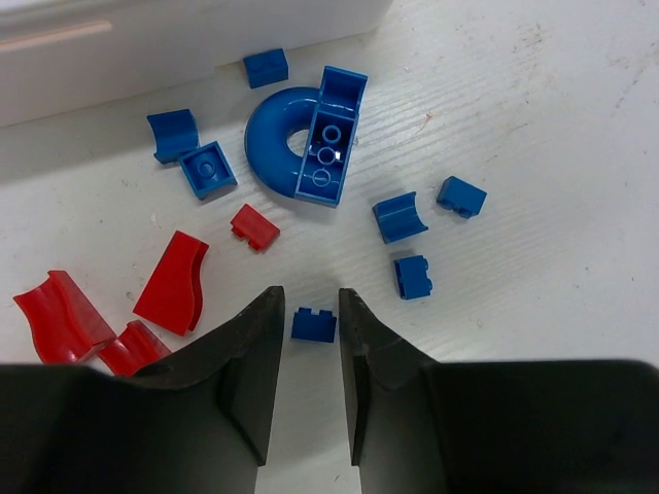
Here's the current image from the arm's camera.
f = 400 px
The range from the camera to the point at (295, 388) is 0.153 m.
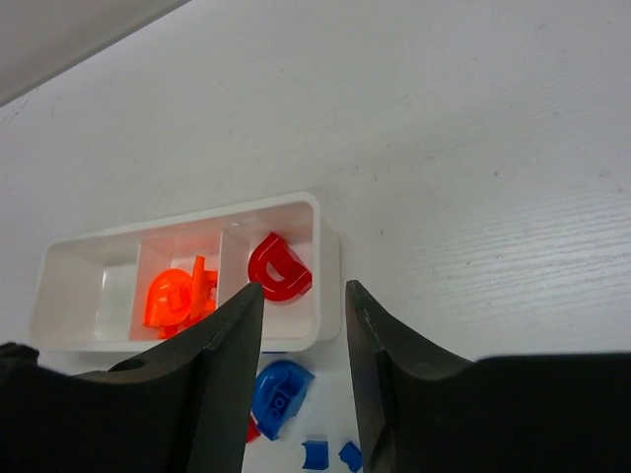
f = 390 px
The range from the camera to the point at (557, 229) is 0.239 m.
